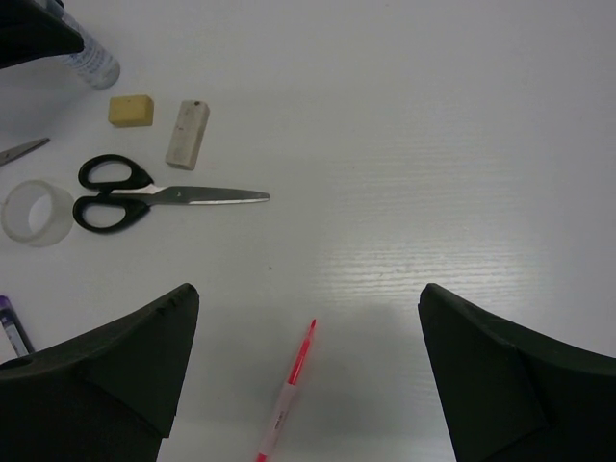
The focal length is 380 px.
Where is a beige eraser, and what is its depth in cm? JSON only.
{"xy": [129, 111], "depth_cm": 30.3}
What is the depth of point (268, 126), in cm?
29.6
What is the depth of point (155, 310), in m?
0.111
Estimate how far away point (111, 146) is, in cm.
31.2
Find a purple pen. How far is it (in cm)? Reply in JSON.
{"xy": [12, 324], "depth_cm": 28.8}
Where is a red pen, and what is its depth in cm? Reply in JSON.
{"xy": [290, 389], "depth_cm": 25.3}
